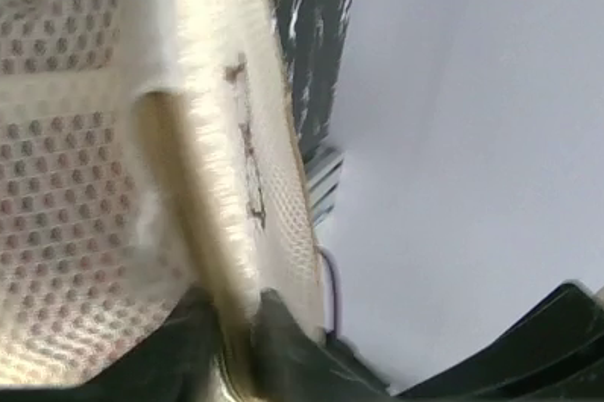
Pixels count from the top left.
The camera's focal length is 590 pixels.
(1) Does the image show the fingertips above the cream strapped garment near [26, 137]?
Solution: No.
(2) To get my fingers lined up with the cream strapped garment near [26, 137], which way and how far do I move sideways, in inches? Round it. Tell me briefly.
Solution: It's 2 in to the left.
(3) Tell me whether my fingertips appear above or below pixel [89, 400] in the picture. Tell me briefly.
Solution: The fingertips appear above pixel [89, 400] in the picture.
